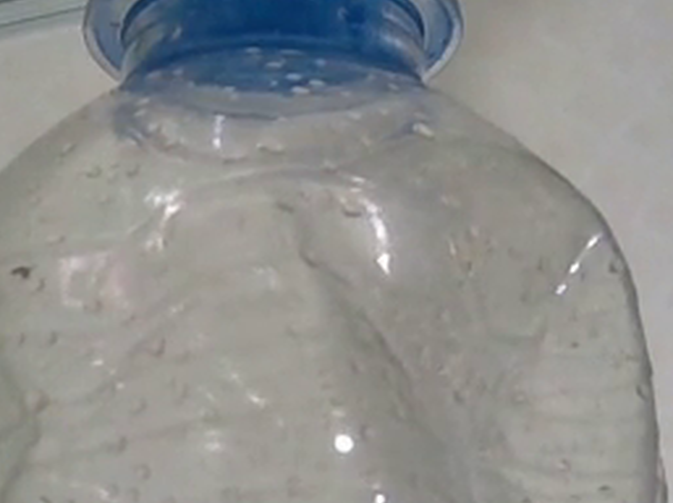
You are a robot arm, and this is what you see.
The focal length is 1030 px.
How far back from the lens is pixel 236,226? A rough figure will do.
77 millimetres.
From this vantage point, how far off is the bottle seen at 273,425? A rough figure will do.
70 millimetres.
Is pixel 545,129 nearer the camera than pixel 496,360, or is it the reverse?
Pixel 496,360.
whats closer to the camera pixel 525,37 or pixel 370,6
Pixel 370,6.
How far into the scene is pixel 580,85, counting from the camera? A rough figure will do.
844 millimetres.
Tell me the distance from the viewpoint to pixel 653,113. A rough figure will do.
837 millimetres.
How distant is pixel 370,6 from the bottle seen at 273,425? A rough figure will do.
41 millimetres.
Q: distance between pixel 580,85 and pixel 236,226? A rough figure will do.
802 millimetres.
